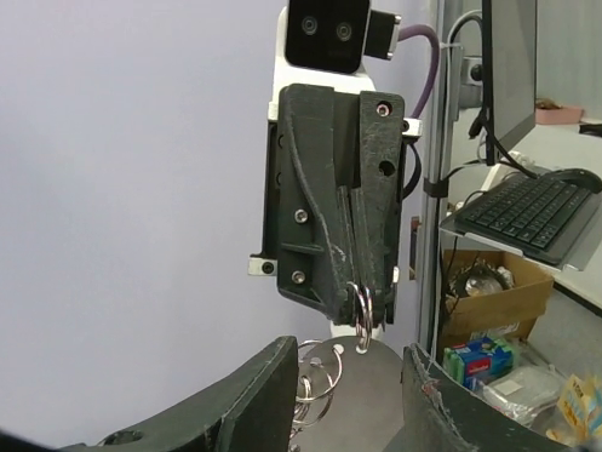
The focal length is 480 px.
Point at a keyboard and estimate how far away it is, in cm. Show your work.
Position in the image: (539, 216)
Edges: (484, 195), (581, 232)
Size in pixels = sqrt((581 - 484)**2 + (232 - 195)**2) = 104 px
True size ~ 15.0 cm
Depth = focal length * true size / size in pixels = 480 * 15.0 / 104 = 69.2 cm
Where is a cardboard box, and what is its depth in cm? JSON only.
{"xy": [512, 310], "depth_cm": 99.8}
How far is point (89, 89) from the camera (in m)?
0.56
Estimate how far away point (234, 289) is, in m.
0.74
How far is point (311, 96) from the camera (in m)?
0.23
